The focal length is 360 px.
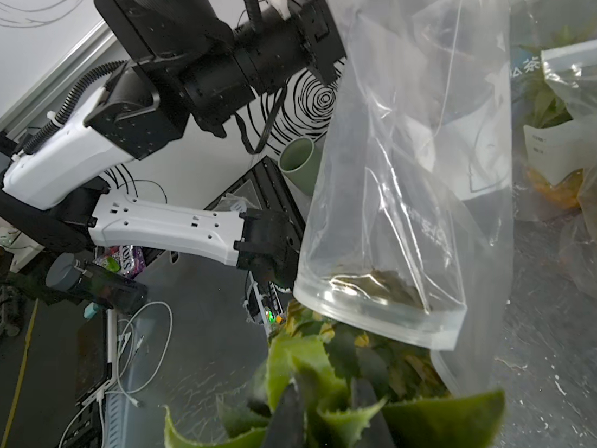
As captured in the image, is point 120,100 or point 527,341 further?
point 527,341

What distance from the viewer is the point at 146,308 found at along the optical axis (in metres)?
0.834

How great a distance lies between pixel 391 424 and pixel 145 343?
79.1cm

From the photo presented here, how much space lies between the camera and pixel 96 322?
84.9cm

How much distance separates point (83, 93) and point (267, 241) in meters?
0.279

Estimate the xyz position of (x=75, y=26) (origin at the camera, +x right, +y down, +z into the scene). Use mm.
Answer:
(-354, -296, 585)

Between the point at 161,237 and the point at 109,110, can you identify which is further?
the point at 161,237

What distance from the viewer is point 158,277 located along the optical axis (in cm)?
86.0

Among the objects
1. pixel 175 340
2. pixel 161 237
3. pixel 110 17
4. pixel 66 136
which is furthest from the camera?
pixel 175 340

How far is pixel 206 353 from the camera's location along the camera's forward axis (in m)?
0.677

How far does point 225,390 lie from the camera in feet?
2.026

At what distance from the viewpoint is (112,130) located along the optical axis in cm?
33.0

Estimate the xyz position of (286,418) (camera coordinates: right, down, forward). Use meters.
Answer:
(-0.002, 0.039, 0.082)

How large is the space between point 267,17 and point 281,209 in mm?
467

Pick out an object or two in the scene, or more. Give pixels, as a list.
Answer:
- bag (406, 122)

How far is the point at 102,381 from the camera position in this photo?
0.752 m

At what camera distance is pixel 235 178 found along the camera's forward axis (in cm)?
86.6

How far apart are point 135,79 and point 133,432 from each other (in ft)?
1.981
